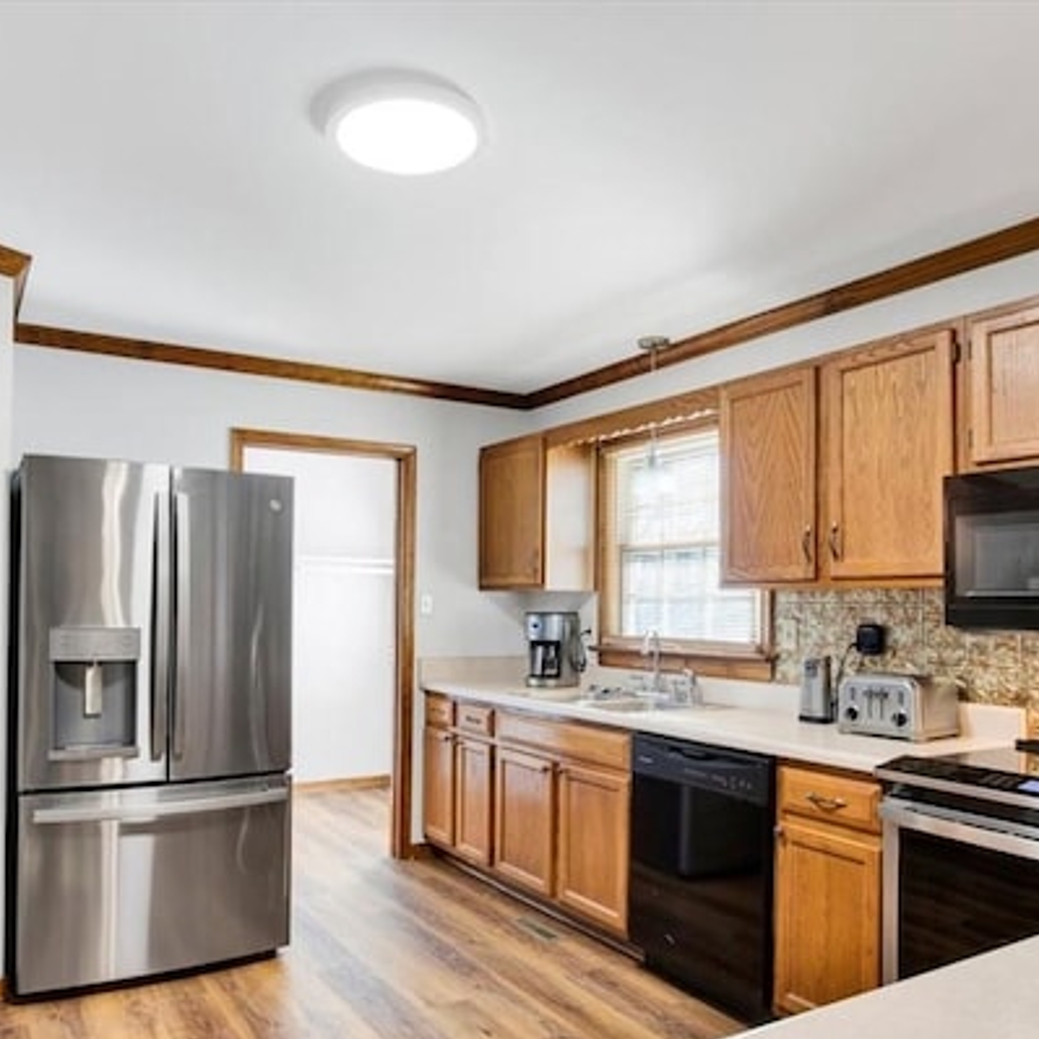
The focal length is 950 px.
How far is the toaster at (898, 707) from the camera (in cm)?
288.5
